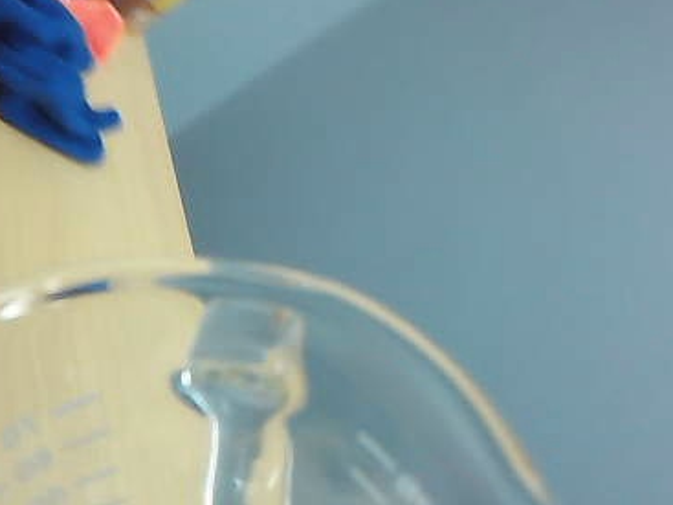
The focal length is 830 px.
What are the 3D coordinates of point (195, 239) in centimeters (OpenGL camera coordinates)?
(-39.7, 3.6, -232.2)

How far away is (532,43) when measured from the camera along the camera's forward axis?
6.562 feet

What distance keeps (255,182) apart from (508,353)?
0.898 meters

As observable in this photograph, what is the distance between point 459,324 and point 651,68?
68.0 centimetres

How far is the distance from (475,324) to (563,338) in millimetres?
184

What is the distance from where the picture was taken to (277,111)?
7.727ft

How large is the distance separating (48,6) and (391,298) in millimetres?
1372

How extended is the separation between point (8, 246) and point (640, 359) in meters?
1.316

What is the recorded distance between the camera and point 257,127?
7.781ft

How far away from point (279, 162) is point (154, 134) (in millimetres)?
1464

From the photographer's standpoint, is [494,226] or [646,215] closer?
[646,215]

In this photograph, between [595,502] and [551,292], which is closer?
[595,502]

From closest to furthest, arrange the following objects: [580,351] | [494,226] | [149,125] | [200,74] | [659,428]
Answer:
[149,125], [659,428], [580,351], [494,226], [200,74]

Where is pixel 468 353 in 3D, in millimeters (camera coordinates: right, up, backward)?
(269, -206, -1746)

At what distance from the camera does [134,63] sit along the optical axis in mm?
857

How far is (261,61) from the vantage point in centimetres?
241.4

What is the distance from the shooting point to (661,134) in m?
1.741

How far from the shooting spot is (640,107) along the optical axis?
1.791 metres

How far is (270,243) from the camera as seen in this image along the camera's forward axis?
215.5 centimetres

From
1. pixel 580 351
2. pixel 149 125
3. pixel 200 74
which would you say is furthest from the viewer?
pixel 200 74

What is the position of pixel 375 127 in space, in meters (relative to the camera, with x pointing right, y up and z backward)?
(0.099, 0.321, -2.139)

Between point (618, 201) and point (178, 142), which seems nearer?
point (618, 201)

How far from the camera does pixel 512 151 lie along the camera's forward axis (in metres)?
1.896
